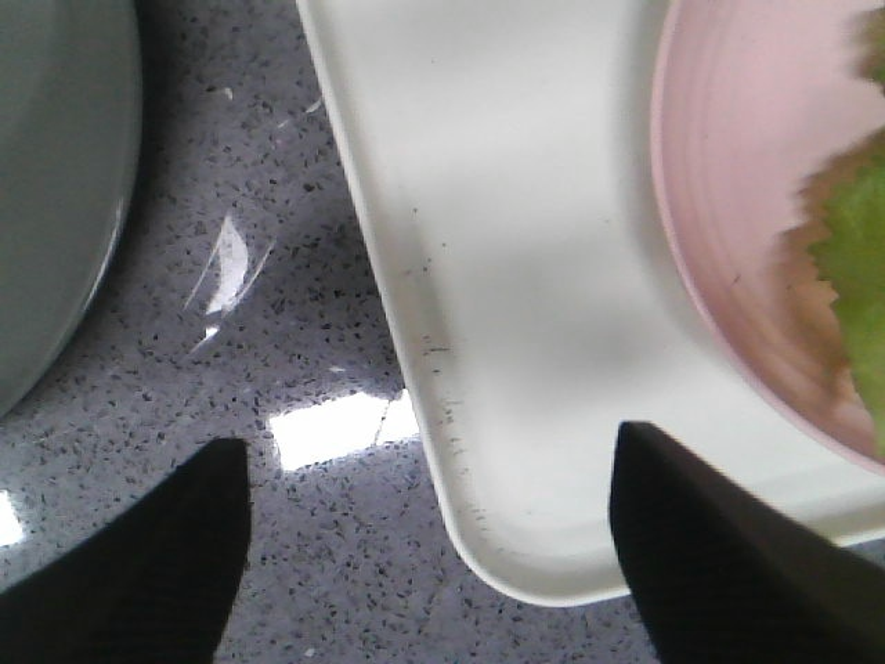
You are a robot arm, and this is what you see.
lateral and vertical fingertip move to the pink plate ... 102 millimetres right, 50 millimetres up
tool tip to the pink plate along axis ... 106 millimetres
